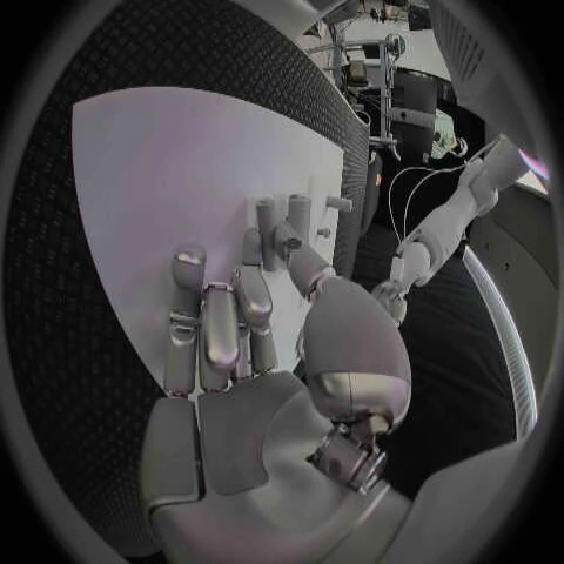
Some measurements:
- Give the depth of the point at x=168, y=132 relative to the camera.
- about 62 mm
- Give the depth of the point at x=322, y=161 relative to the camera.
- about 213 mm
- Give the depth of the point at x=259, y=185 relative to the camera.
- about 131 mm
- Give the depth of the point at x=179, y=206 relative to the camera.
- about 83 mm
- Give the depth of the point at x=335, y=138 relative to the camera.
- about 239 mm
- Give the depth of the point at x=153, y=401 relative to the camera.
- about 95 mm
